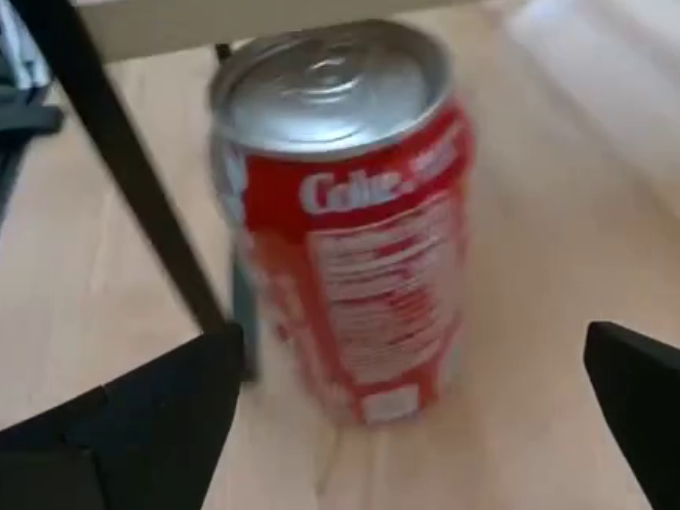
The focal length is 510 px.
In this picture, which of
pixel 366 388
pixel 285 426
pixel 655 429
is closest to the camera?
pixel 655 429

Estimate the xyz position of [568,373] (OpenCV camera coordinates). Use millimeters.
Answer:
(86, 45, 186)

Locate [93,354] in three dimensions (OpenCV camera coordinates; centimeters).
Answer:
(-10.5, 4.2, 22.3)

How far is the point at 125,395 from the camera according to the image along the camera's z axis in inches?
2.89

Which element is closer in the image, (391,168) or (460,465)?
(391,168)

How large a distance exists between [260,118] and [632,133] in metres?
0.244

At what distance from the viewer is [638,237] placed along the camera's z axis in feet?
0.728

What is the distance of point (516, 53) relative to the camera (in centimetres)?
33.6

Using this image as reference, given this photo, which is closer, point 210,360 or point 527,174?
point 210,360

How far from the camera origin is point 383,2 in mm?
99

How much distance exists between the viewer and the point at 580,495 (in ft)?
0.521

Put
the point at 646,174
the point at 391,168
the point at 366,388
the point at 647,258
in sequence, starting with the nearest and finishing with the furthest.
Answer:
the point at 391,168 < the point at 366,388 < the point at 647,258 < the point at 646,174

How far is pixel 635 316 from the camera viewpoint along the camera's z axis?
7.76 inches

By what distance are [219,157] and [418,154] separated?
4.2cm

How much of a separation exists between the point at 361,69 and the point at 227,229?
0.543 ft

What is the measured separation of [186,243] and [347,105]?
0.063 metres

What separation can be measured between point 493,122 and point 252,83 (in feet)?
0.698

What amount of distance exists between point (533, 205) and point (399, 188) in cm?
16.4

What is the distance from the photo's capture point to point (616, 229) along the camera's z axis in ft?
0.745

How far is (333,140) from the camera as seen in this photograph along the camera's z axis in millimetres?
100

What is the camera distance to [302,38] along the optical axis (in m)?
0.112

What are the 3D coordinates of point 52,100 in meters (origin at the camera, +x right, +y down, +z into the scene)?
(-0.202, -0.109, 0.367)
